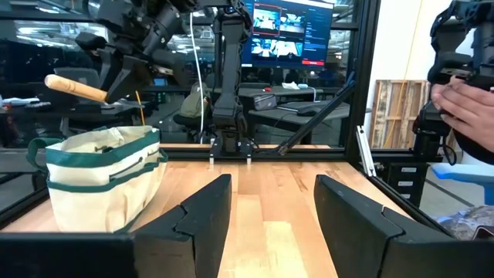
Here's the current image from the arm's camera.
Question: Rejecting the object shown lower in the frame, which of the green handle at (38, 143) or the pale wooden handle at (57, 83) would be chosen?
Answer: the pale wooden handle

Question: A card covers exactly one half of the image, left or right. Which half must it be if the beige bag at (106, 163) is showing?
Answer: right

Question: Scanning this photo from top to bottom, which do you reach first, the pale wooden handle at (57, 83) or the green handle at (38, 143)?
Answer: the pale wooden handle

